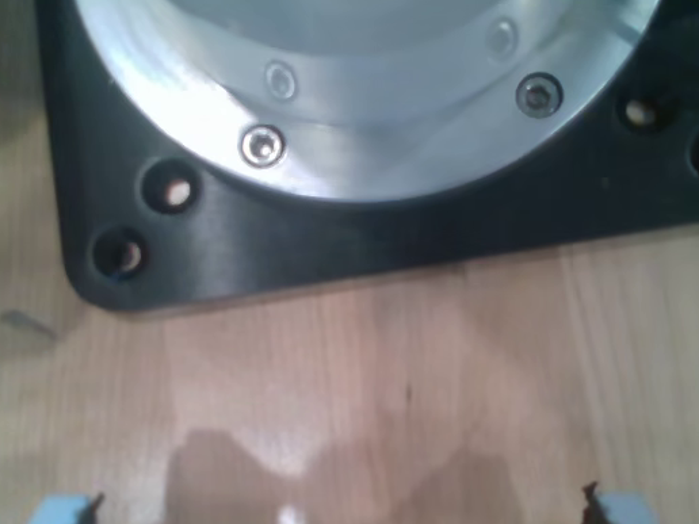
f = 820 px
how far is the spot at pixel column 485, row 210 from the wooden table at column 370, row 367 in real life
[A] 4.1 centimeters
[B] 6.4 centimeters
A

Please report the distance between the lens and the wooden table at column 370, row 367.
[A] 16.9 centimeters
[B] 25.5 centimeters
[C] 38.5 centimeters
A

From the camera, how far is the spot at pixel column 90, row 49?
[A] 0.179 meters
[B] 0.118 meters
A

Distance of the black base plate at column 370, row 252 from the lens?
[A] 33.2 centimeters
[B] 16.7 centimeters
B

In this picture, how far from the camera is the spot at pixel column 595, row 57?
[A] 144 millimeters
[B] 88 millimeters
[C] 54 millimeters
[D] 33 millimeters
A

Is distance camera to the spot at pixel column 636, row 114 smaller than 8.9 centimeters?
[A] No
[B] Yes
A

